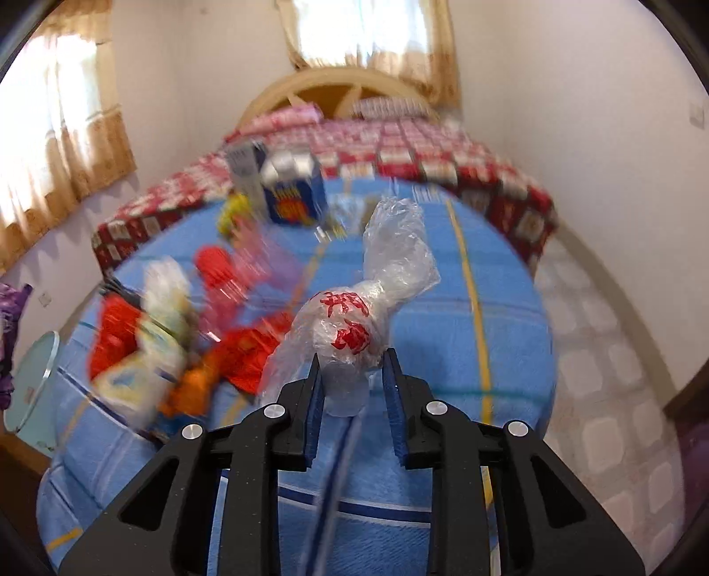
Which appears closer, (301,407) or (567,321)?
(301,407)

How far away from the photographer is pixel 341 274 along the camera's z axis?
0.268 metres

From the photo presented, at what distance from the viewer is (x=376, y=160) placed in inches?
25.03

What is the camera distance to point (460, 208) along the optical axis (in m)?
0.346

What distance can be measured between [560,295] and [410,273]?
1.313 metres

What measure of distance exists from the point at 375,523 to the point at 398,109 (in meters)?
2.255

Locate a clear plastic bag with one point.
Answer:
(355, 328)

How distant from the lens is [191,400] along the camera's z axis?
0.147 metres

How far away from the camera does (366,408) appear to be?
151mm

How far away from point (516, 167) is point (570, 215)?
98.8 cm

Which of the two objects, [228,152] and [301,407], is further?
[228,152]

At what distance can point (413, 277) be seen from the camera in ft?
0.393

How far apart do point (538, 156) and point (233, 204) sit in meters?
2.063

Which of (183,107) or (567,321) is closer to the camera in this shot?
(567,321)

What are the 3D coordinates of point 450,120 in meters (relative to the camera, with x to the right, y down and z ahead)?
(0.915, -1.553, 2.030)

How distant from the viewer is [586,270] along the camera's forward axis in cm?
111.8

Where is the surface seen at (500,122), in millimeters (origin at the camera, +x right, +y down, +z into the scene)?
(1400, -1571, 1906)

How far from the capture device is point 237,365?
178 mm
